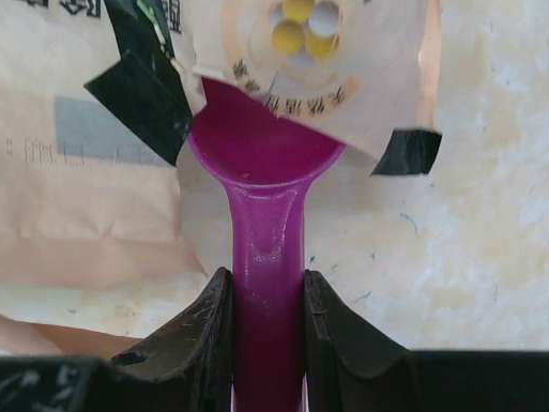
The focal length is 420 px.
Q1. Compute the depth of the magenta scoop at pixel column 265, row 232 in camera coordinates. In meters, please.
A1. ~0.131 m

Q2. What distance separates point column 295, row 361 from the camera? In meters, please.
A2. ~0.128 m

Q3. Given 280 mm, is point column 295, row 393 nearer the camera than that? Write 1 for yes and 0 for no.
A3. 1

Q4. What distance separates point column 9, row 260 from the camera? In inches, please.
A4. ~4.6 in

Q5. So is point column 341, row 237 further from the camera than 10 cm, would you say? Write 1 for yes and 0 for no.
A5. 1

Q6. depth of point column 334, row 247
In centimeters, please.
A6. ~22.1 cm

